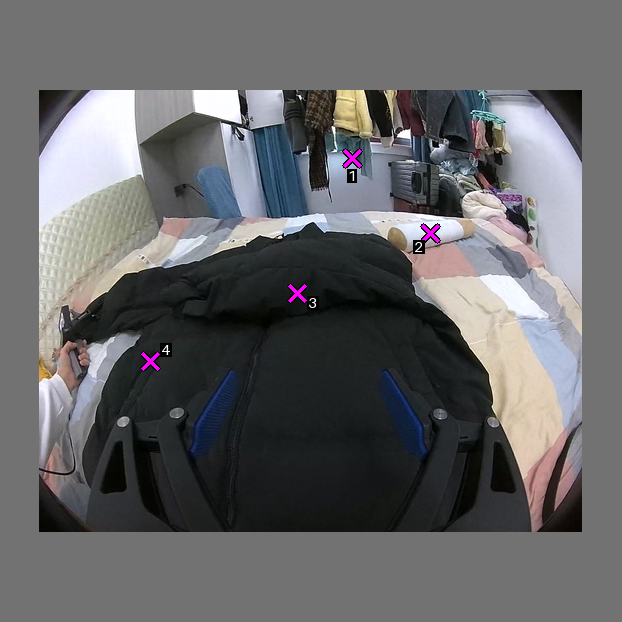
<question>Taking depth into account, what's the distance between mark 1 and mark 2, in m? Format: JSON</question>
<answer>{"value_m": 1.837}</answer>
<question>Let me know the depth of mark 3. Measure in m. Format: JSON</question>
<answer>{"value_m": 0.277}</answer>
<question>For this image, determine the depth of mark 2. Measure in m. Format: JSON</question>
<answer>{"value_m": 0.479}</answer>
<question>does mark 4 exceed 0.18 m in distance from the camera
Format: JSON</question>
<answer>{"value": true}</answer>
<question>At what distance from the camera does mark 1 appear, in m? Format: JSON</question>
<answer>{"value_m": 1.679}</answer>
